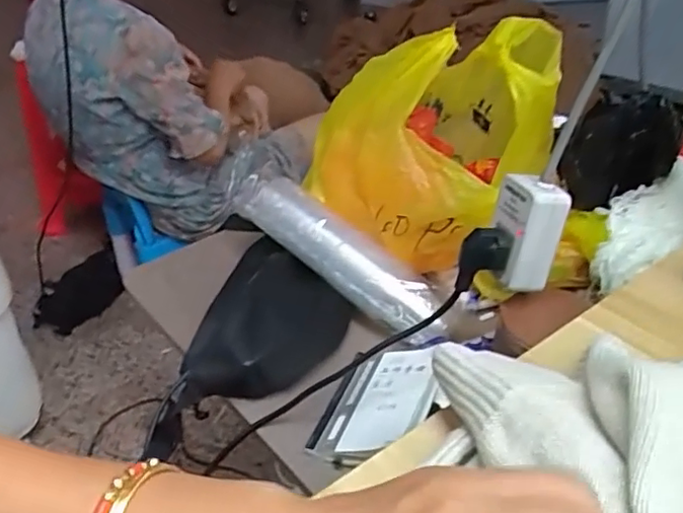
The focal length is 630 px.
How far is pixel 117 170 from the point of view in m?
1.230

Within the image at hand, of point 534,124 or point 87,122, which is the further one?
point 87,122

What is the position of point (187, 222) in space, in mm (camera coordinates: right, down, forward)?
(-322, -71, 1331)

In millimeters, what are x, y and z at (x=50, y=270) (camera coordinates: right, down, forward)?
(-803, 38, 1747)

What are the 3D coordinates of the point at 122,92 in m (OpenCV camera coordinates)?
(-0.384, -0.286, 1.109)

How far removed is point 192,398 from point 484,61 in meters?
0.448

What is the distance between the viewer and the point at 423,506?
21.8 cm

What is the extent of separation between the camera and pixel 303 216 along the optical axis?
28.48 inches

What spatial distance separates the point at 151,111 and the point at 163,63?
3.51 inches

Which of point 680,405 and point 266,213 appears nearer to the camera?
point 680,405

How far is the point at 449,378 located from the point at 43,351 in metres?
1.315

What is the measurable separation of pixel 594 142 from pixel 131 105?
0.824m

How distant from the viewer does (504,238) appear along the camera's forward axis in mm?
512

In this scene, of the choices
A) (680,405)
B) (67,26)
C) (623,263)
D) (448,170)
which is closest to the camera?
(680,405)

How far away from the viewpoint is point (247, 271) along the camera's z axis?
71.4 cm

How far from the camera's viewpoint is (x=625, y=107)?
584 mm

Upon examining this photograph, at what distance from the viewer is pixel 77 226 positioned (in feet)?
5.654

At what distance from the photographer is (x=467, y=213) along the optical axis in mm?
637

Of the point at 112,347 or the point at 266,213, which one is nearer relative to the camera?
the point at 266,213

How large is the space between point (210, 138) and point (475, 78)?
0.611m

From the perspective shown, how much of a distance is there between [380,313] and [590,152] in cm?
26.4

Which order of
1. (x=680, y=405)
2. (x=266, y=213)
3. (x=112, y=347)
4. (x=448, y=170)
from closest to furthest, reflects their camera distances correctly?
(x=680, y=405)
(x=448, y=170)
(x=266, y=213)
(x=112, y=347)

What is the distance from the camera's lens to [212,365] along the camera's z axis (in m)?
0.620
